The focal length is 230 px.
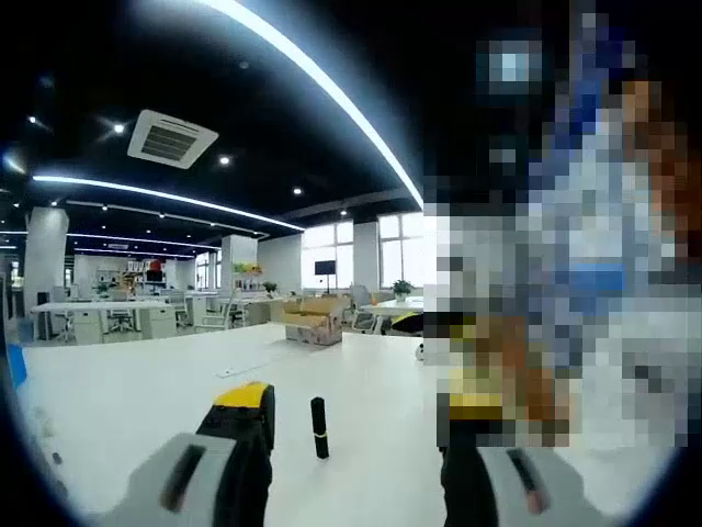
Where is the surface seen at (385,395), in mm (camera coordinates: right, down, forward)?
(69, 273, 479)

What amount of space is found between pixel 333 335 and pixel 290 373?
367 millimetres

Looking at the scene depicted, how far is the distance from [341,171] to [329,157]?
528 mm

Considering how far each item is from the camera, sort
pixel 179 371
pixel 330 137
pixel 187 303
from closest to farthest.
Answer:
pixel 179 371, pixel 330 137, pixel 187 303

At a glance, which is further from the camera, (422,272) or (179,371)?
(422,272)

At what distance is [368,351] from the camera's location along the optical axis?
0.829 meters

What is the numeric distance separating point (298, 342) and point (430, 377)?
619 millimetres

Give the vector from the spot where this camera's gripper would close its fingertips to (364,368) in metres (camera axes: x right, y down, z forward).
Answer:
(0.030, 0.226, 0.537)

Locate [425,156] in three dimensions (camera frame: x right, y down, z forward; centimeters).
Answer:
(109.6, -190.2, 318.6)

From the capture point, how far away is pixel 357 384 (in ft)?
1.789

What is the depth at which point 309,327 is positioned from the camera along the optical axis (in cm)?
85.8

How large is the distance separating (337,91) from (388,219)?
414.7 cm

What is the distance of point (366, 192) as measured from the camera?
15.206 ft

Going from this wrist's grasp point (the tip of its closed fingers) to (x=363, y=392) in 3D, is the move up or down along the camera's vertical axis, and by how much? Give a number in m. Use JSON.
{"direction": "down", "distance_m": 0.223}

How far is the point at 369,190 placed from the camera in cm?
452.1

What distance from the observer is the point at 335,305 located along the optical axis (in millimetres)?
1013

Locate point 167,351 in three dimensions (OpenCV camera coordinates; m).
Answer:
(-0.742, 0.295, 0.648)

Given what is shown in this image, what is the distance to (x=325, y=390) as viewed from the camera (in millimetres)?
512

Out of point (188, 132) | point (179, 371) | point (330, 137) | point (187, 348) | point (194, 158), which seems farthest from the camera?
point (330, 137)

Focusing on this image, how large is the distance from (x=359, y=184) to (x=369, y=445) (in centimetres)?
449.2

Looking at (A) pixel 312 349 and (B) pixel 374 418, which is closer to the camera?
(B) pixel 374 418

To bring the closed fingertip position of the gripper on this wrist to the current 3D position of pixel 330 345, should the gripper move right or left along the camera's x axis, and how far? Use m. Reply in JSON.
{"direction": "left", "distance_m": 0.102}

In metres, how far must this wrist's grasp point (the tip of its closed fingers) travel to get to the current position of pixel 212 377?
0.608

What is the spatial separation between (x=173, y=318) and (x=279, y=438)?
10.634 feet

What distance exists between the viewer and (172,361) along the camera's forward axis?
56.2 cm

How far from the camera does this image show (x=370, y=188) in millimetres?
4447

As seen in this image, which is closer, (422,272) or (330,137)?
(330,137)
